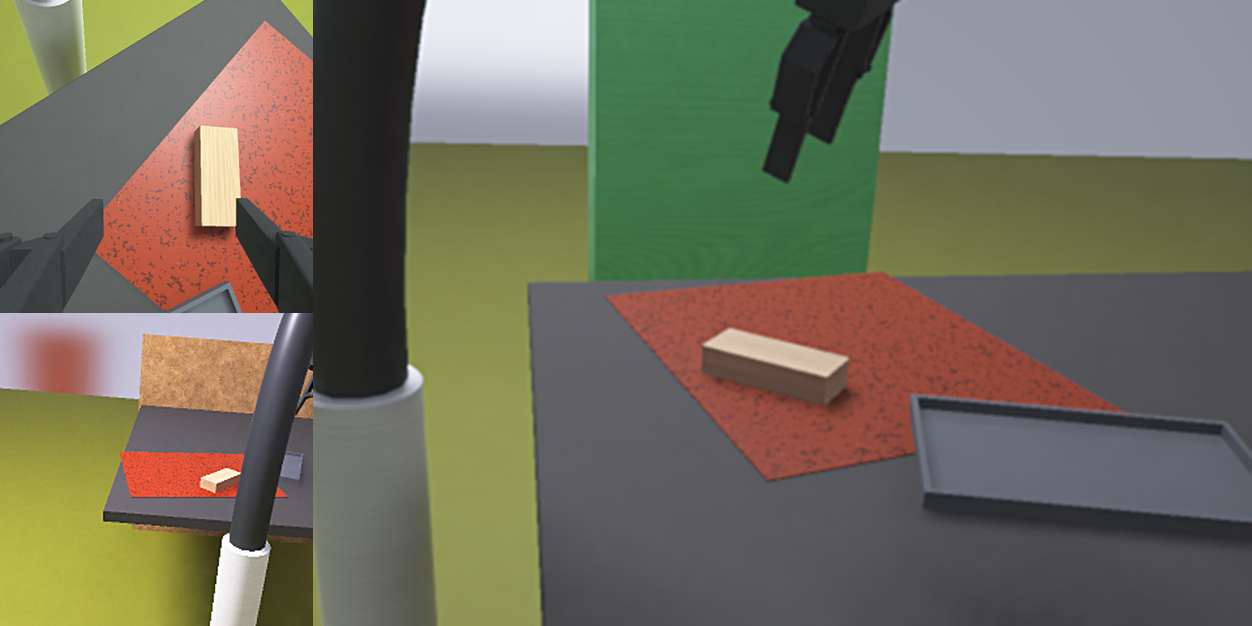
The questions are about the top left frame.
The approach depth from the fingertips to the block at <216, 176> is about 0.216 meters.
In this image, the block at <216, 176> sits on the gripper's right.
